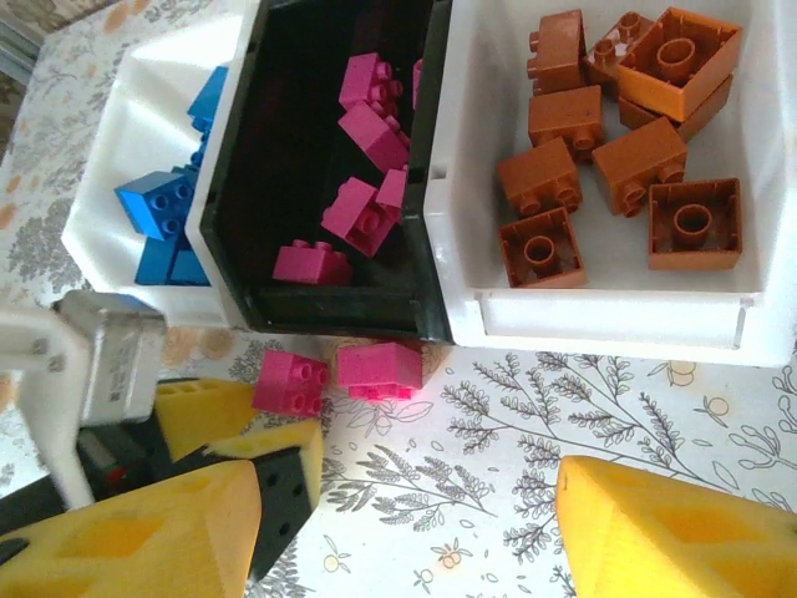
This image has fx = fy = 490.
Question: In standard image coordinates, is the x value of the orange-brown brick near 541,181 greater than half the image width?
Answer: yes

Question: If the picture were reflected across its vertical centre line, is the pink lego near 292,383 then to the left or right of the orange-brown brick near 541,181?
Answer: right

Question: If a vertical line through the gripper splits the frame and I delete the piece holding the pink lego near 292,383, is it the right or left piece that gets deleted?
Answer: left

